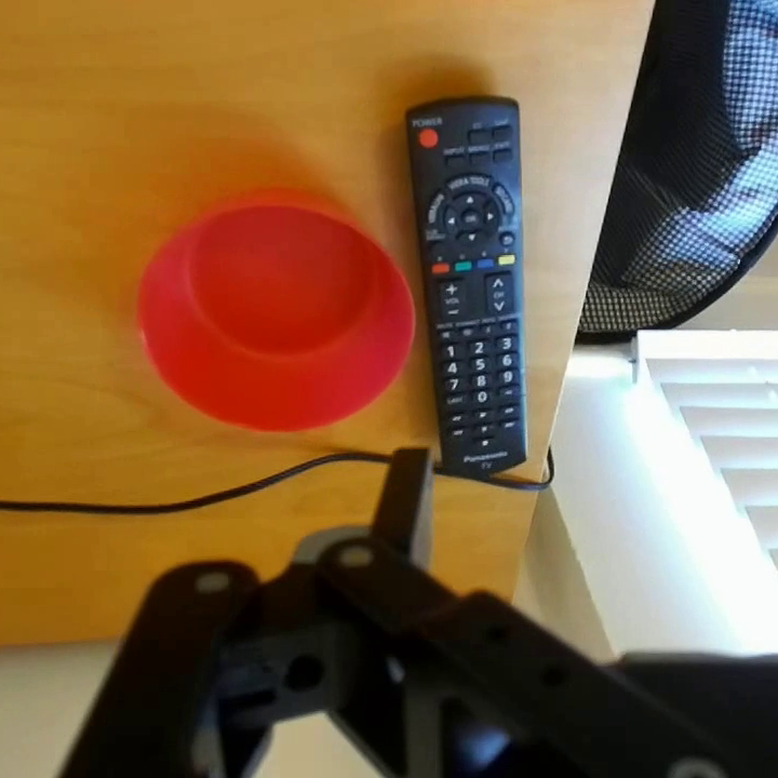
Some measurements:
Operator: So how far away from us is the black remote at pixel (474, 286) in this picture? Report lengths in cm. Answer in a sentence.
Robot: The distance from the camera to the black remote at pixel (474, 286) is 38.6 cm.
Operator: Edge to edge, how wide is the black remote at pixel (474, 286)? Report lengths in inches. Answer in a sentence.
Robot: The width across the black remote at pixel (474, 286) works out to 1.9 in.
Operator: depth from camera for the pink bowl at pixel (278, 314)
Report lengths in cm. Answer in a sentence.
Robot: The z-distance from the camera to the pink bowl at pixel (278, 314) is 40.0 cm.
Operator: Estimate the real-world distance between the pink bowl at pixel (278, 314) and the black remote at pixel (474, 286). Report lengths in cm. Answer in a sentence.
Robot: The Euclidean distance from the pink bowl at pixel (278, 314) to the black remote at pixel (474, 286) measures 10.1 cm.
